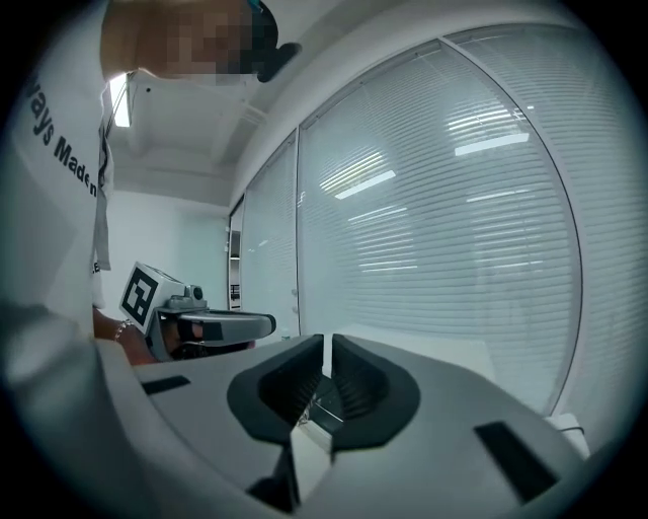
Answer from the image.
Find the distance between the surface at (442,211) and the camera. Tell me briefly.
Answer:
About 362 millimeters from the camera.
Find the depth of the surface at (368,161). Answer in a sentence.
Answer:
It's 545 millimeters away.
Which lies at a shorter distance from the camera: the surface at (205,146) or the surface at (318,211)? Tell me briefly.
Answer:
Should be the surface at (318,211).
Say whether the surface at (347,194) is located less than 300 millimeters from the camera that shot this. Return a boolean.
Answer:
False
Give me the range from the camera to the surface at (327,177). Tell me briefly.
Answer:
709 millimeters, roughly.
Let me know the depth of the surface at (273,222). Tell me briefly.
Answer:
About 1098 millimeters.
